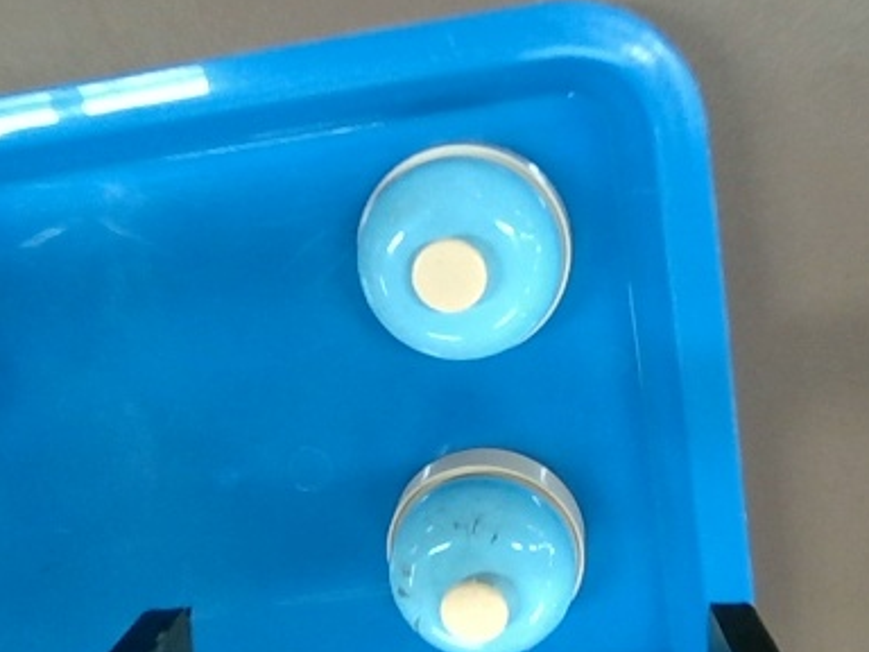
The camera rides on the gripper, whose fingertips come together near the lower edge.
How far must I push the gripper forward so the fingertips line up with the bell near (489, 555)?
3.5 inches
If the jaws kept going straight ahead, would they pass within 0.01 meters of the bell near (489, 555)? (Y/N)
N
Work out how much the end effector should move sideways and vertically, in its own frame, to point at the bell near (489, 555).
0.3 inches to the right; 0.9 inches down
